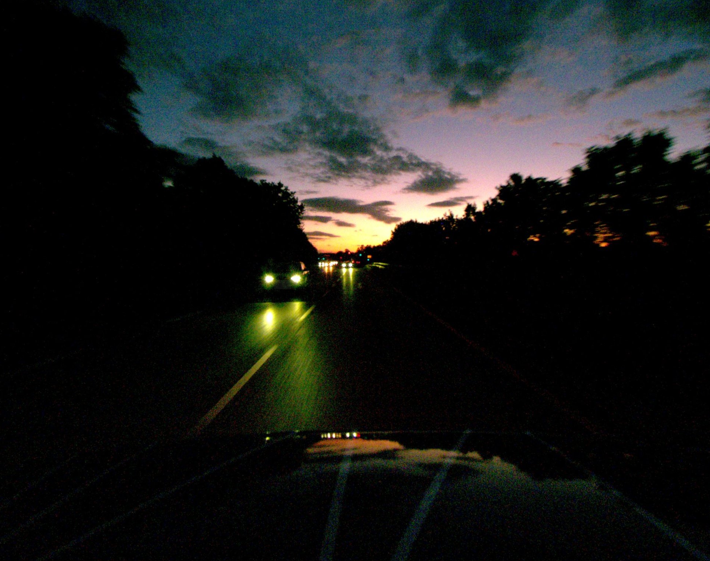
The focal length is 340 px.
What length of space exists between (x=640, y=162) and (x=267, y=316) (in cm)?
2474

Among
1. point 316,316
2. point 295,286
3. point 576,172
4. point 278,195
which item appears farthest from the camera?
point 278,195

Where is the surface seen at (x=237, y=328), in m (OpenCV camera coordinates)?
(-3.04, 1.24, 8.73)

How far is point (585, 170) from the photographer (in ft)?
75.3

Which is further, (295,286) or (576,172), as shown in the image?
(576,172)

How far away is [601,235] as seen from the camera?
76.4 ft

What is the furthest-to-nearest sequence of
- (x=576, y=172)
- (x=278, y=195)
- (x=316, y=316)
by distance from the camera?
(x=278, y=195)
(x=576, y=172)
(x=316, y=316)

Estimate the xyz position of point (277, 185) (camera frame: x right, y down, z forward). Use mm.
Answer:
(-15290, -18482, 64408)

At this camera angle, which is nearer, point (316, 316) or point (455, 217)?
point (316, 316)

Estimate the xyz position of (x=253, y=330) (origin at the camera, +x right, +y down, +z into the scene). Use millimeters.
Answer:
(-2550, 1235, 8489)

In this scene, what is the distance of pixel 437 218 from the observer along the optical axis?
2727 inches

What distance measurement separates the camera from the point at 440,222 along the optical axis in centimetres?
6742

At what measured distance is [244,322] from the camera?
9723 millimetres

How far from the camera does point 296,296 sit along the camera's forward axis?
54.6 ft

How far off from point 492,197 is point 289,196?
3580 centimetres

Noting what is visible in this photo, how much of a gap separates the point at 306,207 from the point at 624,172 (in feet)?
166

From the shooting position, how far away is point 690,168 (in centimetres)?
1969

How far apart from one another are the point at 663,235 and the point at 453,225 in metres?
43.3

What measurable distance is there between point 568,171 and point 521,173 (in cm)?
1054

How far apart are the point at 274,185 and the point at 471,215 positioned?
3532 centimetres

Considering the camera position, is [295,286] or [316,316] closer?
[316,316]

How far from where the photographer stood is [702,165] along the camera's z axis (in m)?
15.8

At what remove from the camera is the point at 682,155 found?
19273 millimetres
